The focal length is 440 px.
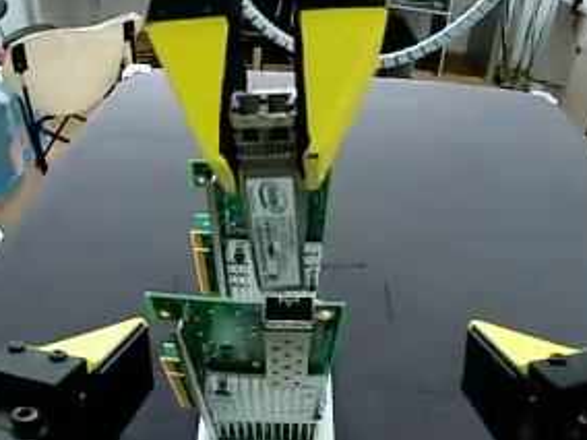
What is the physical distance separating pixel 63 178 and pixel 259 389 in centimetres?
35.5

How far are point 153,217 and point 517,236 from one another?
33.9 centimetres

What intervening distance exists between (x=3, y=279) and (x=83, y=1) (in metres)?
3.08

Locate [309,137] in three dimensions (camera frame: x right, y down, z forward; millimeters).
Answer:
(5, -24, 127)

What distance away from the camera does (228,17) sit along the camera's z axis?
0.419 ft

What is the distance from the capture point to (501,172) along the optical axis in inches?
17.81

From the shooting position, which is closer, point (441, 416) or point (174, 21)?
point (174, 21)

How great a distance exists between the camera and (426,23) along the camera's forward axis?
2.48 metres

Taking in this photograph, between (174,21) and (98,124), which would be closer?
(174,21)

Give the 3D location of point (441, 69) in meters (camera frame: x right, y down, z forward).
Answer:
(0.953, -0.955, 2.558)

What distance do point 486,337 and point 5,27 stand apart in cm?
287.3

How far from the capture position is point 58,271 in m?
0.33

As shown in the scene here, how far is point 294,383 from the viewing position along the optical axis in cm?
16.1

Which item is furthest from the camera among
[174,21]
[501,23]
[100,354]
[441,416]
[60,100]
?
[501,23]

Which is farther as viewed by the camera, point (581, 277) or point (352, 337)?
point (581, 277)

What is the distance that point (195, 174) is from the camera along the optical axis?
7.93 inches

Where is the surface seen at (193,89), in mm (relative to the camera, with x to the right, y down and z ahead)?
(-32, -40, 130)

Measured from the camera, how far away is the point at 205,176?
20.0cm

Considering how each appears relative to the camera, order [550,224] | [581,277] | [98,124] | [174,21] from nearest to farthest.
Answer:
1. [174,21]
2. [581,277]
3. [550,224]
4. [98,124]

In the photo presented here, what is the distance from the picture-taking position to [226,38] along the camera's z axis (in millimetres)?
127

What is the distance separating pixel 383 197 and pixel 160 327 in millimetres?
240

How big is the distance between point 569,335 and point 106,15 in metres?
3.33

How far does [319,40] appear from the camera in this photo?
124 mm
